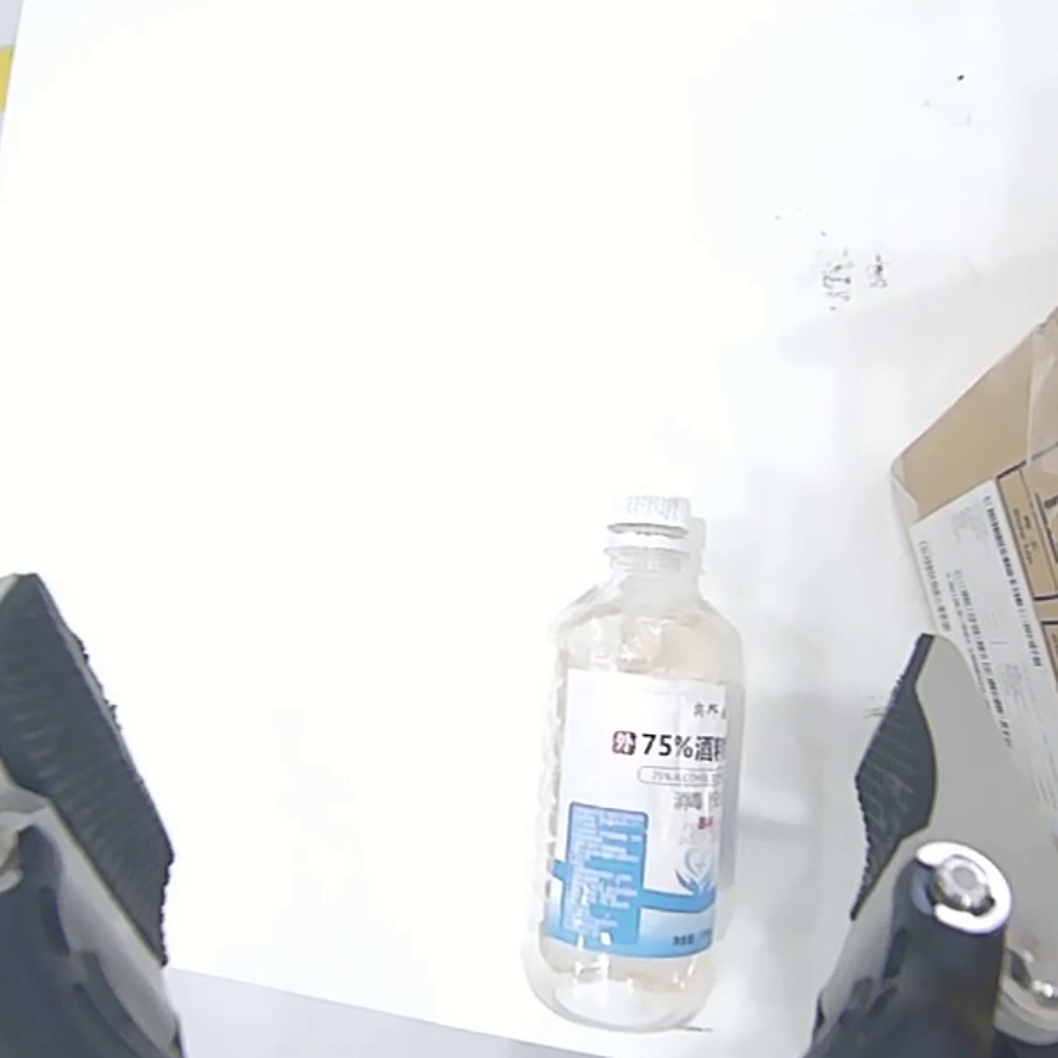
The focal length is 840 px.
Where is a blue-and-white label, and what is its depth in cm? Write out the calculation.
Position in the image: (644, 745)
Edges: (627, 955), (650, 678)
Size in pixels = √((650 − 627)² + (955 − 678)²) = 278 px
Physical size ≈ 8.8 cm
Distance = focal length × physical size ÷ size in pixels = 840 × 8.8 ÷ 278 = 26.6 cm
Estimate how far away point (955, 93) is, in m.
0.315
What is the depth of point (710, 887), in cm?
27.5
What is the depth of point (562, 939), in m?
0.273
